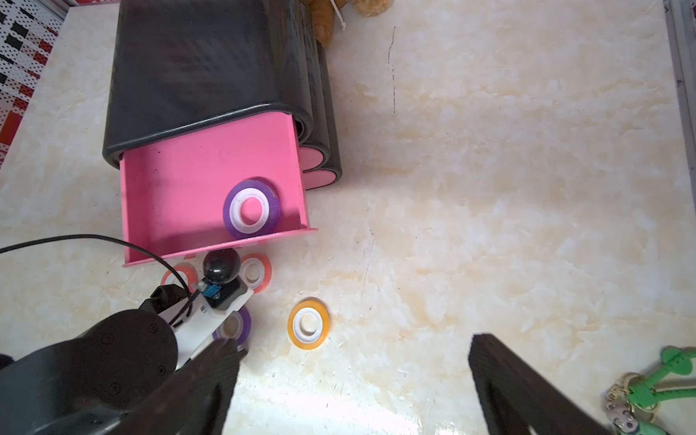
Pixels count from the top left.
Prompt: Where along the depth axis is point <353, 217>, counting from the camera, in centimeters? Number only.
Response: 36.7

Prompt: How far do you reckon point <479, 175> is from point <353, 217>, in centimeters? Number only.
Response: 17.6

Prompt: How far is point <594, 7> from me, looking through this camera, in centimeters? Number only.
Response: 36.8

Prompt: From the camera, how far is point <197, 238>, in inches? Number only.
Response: 10.3

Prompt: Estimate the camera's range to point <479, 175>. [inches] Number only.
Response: 13.6

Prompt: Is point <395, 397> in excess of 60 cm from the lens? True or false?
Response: false

